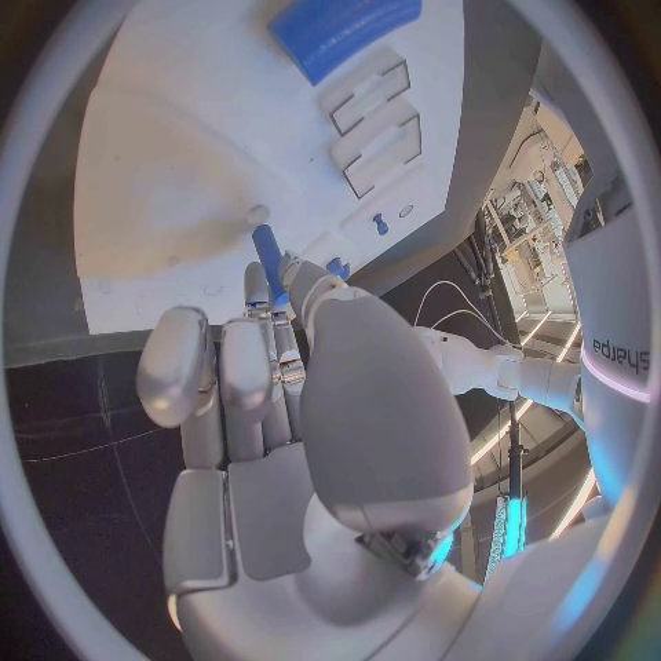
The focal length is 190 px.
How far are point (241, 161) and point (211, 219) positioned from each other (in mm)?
47

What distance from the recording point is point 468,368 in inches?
12.77

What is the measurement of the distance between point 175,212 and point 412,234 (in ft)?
1.188

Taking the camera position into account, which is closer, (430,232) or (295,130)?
(295,130)

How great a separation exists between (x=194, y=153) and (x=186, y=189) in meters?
0.023

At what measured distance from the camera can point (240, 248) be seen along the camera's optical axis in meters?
0.166

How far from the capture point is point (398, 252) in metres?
0.374

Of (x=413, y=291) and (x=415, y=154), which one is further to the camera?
(x=413, y=291)

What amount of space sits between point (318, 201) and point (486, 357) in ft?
1.533

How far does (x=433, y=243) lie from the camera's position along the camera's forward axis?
0.410 m

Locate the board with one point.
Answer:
(179,165)

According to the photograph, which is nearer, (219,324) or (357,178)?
(357,178)

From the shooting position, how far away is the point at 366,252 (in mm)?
301

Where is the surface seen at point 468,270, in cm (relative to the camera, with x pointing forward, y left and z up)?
(58.6, -57.4, 18.6)

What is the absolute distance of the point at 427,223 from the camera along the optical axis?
11.71 inches

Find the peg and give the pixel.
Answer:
[269,263]

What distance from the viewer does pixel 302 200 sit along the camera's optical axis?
0.491 ft

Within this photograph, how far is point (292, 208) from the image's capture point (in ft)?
0.503

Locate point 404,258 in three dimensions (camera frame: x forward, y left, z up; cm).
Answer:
(42.6, -20.1, 14.3)
